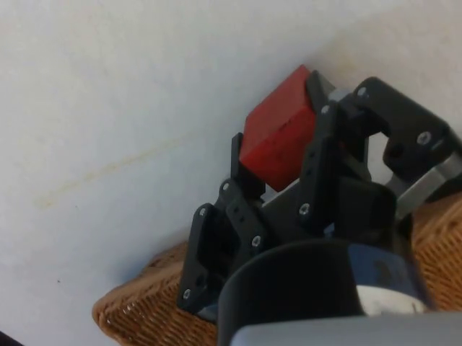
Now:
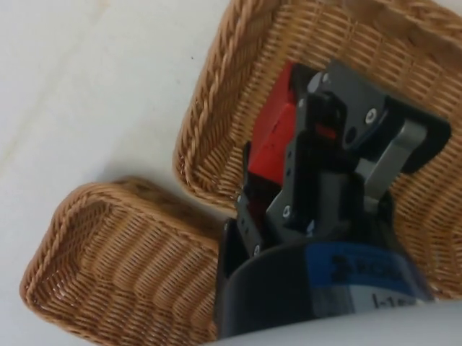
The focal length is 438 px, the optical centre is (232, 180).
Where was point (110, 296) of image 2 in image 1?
[170, 315]
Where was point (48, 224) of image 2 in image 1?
[132, 232]
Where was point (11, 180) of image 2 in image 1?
[117, 184]
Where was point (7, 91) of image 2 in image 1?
[170, 105]
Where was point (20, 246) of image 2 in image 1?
[85, 241]
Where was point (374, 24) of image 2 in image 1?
out of view
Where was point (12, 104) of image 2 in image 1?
[167, 119]
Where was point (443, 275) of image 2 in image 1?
out of view
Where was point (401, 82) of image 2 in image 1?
out of view
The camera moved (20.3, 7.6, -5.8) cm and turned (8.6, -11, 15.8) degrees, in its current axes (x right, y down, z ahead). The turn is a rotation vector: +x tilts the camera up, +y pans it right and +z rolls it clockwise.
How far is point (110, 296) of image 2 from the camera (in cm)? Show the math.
Match in image 1: (170, 315)
Lens distortion: small
Without the rotation = (170, 315) rotated by (-8.6, 11, -15.8) degrees = (303, 391)
Parallax in x = 303 - 110 = 193 px
Pixels from centre = 303 - 232 = 71 px
Depth = (focal length * move right - pixels from centre * move ahead) / parallax = (438 * 20.3 - 71 * (-5.8)) / 193 = (8891.4 - (-411.8)) / 193 = 9303.2 / 193 = 48.2 cm
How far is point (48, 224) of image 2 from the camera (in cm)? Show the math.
Match in image 1: (132, 232)
Lens distortion: small
Without the rotation = (132, 232) rotated by (-8.6, 11, -15.8) degrees = (242, 312)
Parallax in x = 242 - 48 = 194 px
Pixels from centre = 242 - 232 = 10 px
Depth = (focal length * move right - pixels from centre * move ahead) / parallax = (438 * 20.3 - 10 * (-5.8)) / 194 = (8891.4 - (-58)) / 194 = 8949.4 / 194 = 46.1 cm
